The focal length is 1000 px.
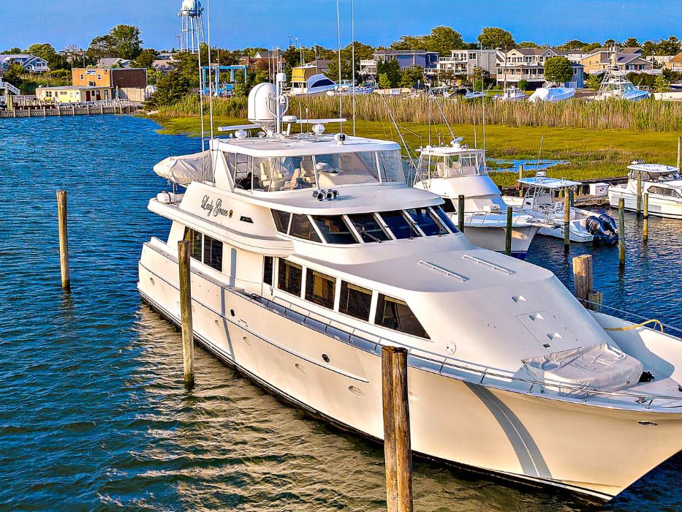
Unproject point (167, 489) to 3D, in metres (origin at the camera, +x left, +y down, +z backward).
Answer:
(2.94, 3.98, -17.27)

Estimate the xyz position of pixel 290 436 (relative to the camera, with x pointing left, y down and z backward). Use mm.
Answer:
(939, 3383, -18910)

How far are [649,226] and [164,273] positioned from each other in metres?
23.6

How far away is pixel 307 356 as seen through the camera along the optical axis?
18454 mm

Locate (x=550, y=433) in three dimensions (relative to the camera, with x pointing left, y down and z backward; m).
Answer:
(-3.20, 2.72, -15.21)

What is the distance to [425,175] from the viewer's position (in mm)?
39500

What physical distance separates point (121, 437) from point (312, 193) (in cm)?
636

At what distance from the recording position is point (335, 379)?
1785cm

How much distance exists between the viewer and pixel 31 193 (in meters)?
51.5

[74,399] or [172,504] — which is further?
[74,399]

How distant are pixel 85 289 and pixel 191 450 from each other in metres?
12.8

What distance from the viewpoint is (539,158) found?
58.8 metres

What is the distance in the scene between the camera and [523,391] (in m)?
14.9

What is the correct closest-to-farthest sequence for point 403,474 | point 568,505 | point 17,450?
point 403,474
point 568,505
point 17,450

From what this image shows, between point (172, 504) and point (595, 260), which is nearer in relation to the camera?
point (172, 504)

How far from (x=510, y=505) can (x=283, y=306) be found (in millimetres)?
6142

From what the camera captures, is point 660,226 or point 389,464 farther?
point 660,226

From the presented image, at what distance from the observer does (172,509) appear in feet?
54.5

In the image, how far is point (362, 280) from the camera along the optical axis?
17834mm

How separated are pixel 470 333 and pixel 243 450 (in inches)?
199

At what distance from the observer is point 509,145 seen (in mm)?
67650

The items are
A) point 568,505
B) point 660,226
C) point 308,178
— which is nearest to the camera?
point 568,505

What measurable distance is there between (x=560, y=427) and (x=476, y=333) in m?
2.15
